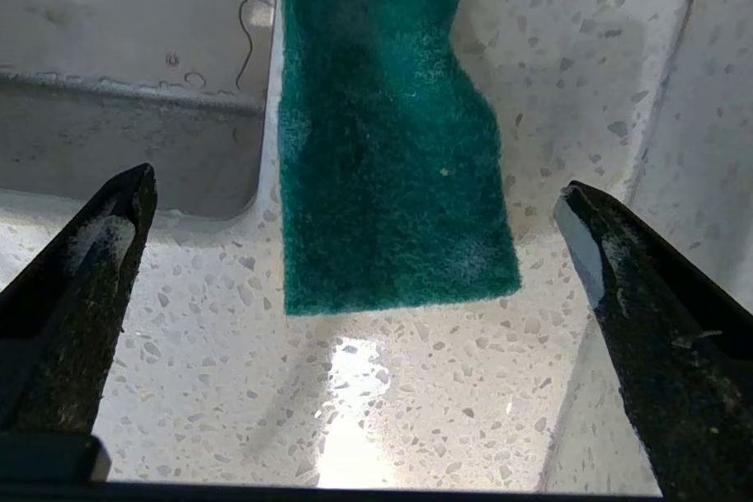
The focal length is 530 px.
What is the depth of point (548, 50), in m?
0.13
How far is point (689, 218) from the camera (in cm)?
12.3
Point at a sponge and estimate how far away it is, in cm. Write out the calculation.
Pixel: (388, 162)
Edge pixels: (279, 115), (491, 107)
Apparent span = sqrt((491 - 279)^2 + (115 - 107)^2) = 212 px
Physical span ≈ 5.2 cm
Distance = focal length * physical span / apparent span = 530 * 5.2 / 212 = 13.0 cm
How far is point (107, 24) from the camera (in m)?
0.34
